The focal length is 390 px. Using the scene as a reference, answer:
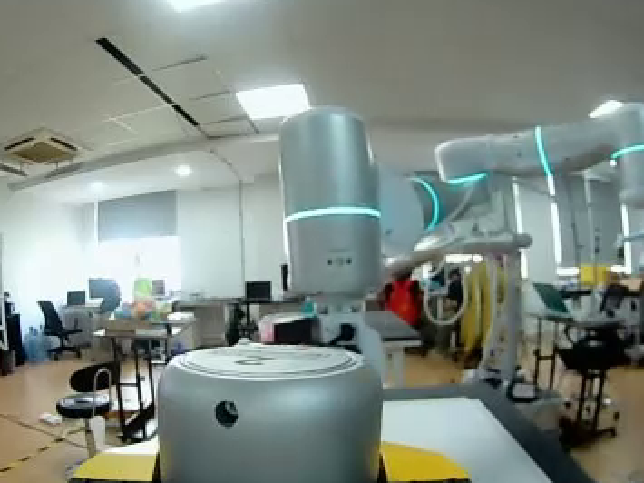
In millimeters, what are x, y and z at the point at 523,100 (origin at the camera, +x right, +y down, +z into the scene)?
(2030, -1432, 3287)

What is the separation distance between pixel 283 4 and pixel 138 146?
2.796 m

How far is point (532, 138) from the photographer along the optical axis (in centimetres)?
67.6

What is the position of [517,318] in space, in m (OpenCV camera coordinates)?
(1.253, 0.452, 2.176)

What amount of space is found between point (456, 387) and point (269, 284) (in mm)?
4111

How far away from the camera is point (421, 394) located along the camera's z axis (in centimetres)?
76.9

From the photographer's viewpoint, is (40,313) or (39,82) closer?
(39,82)

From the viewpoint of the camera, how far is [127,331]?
2026 mm

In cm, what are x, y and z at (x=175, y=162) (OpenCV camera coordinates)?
(-179.5, -101.4, 446.5)

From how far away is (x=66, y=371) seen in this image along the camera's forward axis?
11.774 feet

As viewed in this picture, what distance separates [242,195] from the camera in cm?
505.7

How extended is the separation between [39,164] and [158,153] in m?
1.661

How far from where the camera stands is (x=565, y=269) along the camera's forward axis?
4370mm

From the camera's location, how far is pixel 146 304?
7.247ft

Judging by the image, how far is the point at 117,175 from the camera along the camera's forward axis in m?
4.503

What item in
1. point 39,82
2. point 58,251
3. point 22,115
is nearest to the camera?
point 39,82

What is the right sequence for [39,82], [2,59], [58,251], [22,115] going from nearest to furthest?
[2,59] < [39,82] < [22,115] < [58,251]

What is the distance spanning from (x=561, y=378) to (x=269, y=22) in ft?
11.548

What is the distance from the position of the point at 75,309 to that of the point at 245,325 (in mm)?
2532

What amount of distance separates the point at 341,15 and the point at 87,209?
16.144 ft

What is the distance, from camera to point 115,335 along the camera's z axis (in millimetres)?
2005

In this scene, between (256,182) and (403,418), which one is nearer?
(403,418)

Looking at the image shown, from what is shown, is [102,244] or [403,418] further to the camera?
[102,244]
